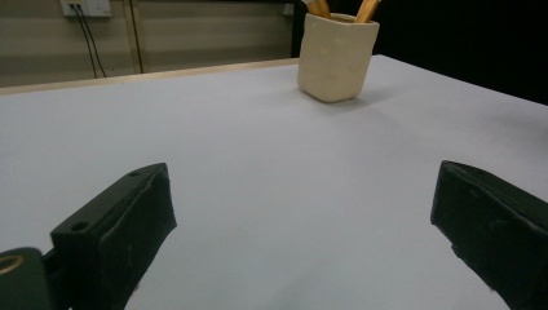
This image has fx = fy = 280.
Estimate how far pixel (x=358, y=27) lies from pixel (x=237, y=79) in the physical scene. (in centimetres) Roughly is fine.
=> 20
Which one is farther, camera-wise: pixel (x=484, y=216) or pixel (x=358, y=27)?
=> pixel (x=358, y=27)
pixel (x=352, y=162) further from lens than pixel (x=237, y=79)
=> No
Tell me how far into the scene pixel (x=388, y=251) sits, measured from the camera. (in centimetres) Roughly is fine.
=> 20
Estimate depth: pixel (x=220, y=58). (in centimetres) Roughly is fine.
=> 162
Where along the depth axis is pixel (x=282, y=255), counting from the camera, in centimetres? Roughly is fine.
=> 18
